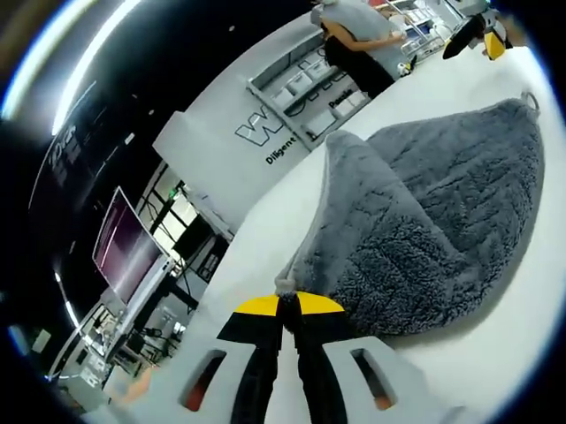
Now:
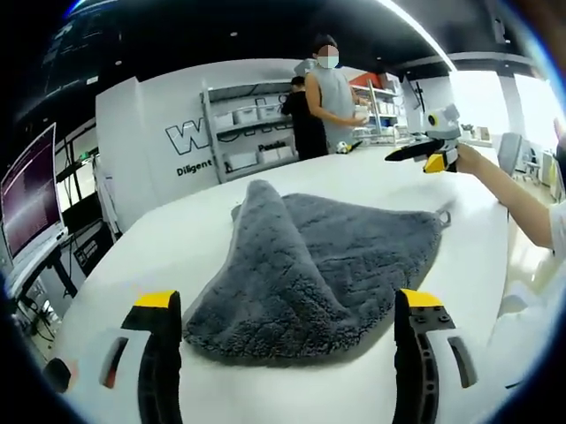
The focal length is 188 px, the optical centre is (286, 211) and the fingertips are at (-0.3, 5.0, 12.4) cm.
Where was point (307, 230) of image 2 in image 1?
[401, 163]
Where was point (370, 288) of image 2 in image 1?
[489, 216]
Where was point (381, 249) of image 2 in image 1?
[487, 157]
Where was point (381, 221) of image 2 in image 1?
[474, 124]
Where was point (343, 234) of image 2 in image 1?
[440, 153]
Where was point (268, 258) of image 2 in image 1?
[358, 204]
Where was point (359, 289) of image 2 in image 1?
[476, 220]
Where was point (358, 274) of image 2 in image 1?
[471, 198]
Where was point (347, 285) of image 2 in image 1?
[461, 218]
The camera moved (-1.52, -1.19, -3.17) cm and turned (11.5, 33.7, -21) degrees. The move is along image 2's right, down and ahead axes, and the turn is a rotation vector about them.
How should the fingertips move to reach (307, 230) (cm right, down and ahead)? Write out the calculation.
In image 1: (401, 163)
Lens distortion: too large to triangulate
Depth ≈ 26.3 cm
Right of the camera = (x - centre x) · depth / focal length = (307 - 286) · 26.3 / 188 = 2.9 cm
Down from the camera = (y - centre y) · depth / focal length = (230 - 211) · 26.3 / 188 = 2.7 cm
From the fingertips = (right, down, depth) - fingertips = (2.9, 2.7, 26.3) - (-0.3, 5.0, 12.4) = (3.2, -2.3, 13.9) cm
If I closed now, would that point be between the fingertips? no
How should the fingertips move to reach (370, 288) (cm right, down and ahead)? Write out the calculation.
In image 1: (489, 216)
Lens distortion: too large to triangulate
Depth ≈ 13.1 cm
Right of the camera ≈ 6.8 cm
Down from the camera ≈ 6.1 cm
From the fingertips = (right, down, depth) - fingertips = (6.8, 6.1, 13.1) - (-0.3, 5.0, 12.4) = (7.1, 1.1, 0.7) cm
If I closed now, would that point be between the fingertips? no
